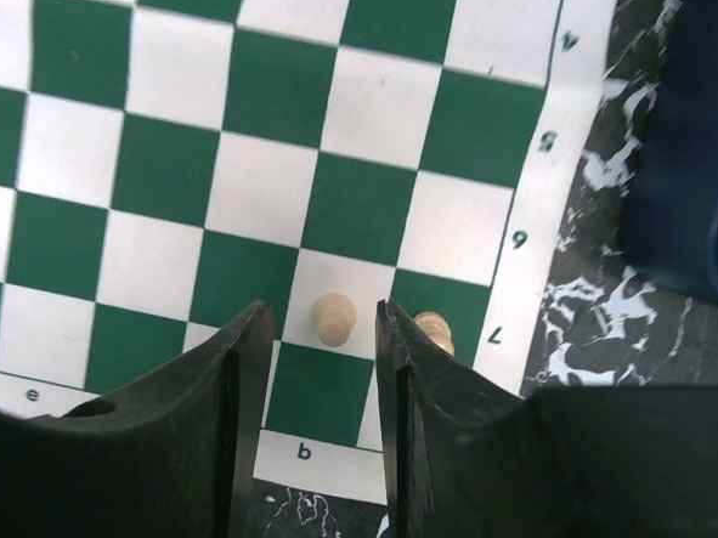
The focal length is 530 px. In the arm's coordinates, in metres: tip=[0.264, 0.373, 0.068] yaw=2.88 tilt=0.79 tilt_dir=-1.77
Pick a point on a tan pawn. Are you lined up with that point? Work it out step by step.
Tan pawn: at (334, 313)
Going straight down, the gripper lands at: (334, 286)
Gap right in the image ≈ 0.000 m
Gap up in the image ≈ -0.010 m
Image right, in the arm's axes = (cos(yaw), sin(yaw)) = (cos(2.88), sin(2.88)) = (-0.966, 0.259)
Image up, in the arm's axes = (-sin(yaw), cos(yaw)) = (-0.259, -0.966)
Move = gap right × image right + gap up × image up = 0.000 × (-0.966, 0.259) + (-0.010) × (-0.259, -0.966) = (0.003, 0.010) m
Goal = tip + move = (0.264, 0.373) + (0.003, 0.010) = (0.267, 0.383) m
Distance to move = √(0.003² + 0.010²) = 0.010 m
Lined up (within 0.02 m)? 0.010 < 0.02, so yes
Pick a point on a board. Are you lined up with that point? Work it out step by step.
Board: at (156, 140)
Going straight down, the gripper lands at: (334, 286)
Gap right in the image ≈ -0.065 m
Gap up in the image ≈ 0.055 m
Image right, in the arm's axes = (cos(yaw), sin(yaw)) = (cos(2.88), sin(2.88)) = (-0.966, 0.259)
Image up, in the arm's axes = (-sin(yaw), cos(yaw)) = (-0.259, -0.966)
Move = gap right × image right + gap up × image up = -0.065 × (-0.966, 0.259) + 0.055 × (-0.259, -0.966) = (0.049, -0.070) m
Goal = tip + move = (0.264, 0.373) + (0.049, -0.070) = (0.313, 0.303) m
Distance to move = √(0.049² + (-0.070)²) = 0.085 m
Lined up (within 0.02 m)? 0.085 ≥ 0.02, so no
